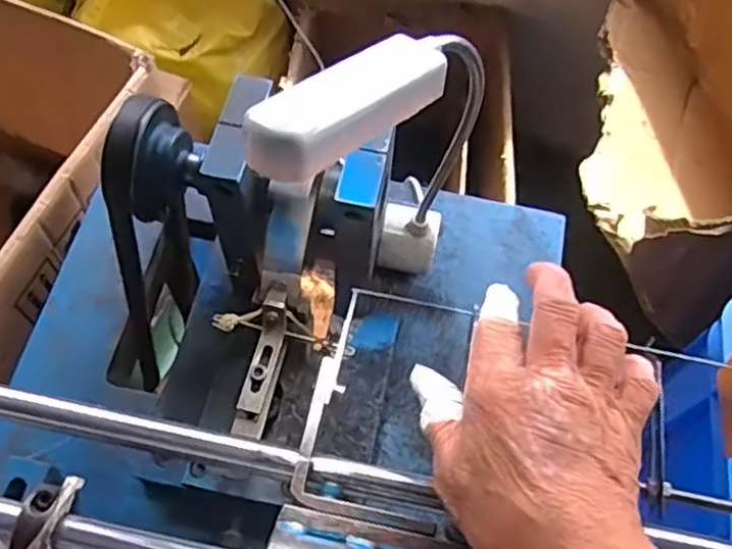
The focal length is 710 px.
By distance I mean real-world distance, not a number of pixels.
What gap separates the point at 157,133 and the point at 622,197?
0.57 metres

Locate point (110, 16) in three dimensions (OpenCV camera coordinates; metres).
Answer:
(-0.363, -0.367, 1.012)

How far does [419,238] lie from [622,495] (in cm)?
19.8

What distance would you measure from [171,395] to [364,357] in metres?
0.12

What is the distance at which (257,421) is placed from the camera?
1.163ft

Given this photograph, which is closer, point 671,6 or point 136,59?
point 136,59

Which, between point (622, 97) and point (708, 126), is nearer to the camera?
point (622, 97)

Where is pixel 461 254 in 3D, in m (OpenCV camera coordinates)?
(0.066, -0.014, 0.489)

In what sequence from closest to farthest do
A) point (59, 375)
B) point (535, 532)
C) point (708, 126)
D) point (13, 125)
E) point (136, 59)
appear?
1. point (535, 532)
2. point (59, 375)
3. point (136, 59)
4. point (13, 125)
5. point (708, 126)

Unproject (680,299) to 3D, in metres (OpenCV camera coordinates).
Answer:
(0.321, 0.026, 0.727)

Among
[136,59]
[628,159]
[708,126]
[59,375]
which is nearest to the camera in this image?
[59,375]

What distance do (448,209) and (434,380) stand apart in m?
0.21

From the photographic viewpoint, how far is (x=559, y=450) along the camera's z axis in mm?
262

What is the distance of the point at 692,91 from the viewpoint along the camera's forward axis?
0.97m

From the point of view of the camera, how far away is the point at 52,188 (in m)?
0.53

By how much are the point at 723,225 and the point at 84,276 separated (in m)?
0.52

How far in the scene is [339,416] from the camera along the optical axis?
0.41 metres

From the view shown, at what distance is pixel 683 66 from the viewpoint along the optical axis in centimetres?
94.0

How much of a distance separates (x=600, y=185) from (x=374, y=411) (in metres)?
0.45

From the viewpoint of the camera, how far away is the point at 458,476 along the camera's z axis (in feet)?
0.89

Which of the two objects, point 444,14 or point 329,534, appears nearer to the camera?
point 329,534

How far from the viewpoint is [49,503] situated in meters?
0.29

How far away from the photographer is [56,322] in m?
0.45
